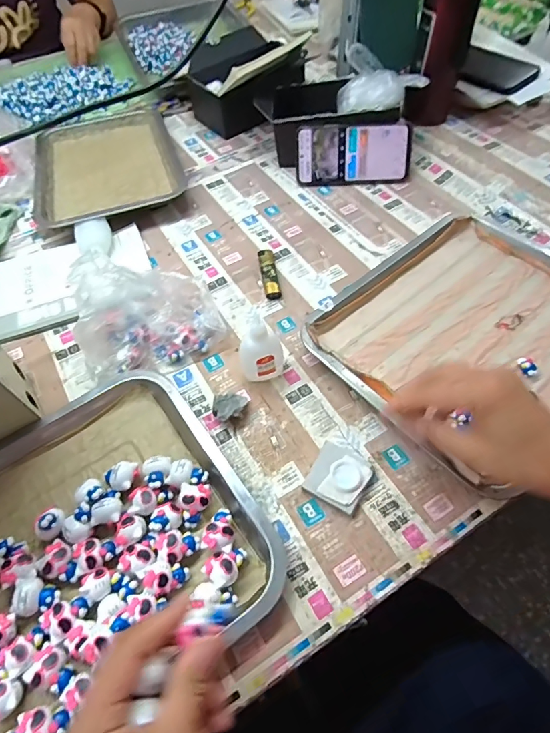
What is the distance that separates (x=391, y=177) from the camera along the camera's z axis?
0.611 m

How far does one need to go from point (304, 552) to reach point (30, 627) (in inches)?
8.51

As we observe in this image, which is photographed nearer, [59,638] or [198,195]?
[59,638]

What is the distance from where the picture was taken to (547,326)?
456 millimetres

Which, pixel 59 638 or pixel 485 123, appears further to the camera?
pixel 485 123

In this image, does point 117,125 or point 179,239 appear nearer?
point 179,239

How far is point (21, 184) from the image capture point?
0.632 metres

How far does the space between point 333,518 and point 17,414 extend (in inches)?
11.65

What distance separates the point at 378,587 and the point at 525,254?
0.417 m

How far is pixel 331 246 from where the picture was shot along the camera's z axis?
55.3 centimetres

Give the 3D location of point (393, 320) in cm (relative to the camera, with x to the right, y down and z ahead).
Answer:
(13.5, -5.3, 47.6)

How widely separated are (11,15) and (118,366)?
2.856 feet

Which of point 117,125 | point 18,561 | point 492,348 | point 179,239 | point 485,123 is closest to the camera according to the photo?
point 18,561

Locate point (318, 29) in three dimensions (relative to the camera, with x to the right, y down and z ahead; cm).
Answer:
(8.3, -65.0, 80.8)

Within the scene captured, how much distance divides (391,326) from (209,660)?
0.356 m

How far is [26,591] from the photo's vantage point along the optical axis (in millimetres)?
321

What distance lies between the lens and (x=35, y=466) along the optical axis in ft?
1.295

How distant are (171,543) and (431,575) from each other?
0.793 metres

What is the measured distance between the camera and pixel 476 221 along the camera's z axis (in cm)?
53.3

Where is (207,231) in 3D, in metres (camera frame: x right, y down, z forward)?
(-0.093, -0.187, 0.580)

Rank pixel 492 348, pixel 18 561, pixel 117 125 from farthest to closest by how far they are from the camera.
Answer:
pixel 117 125
pixel 492 348
pixel 18 561

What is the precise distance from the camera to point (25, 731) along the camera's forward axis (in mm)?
275

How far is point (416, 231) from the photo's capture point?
55.7 cm
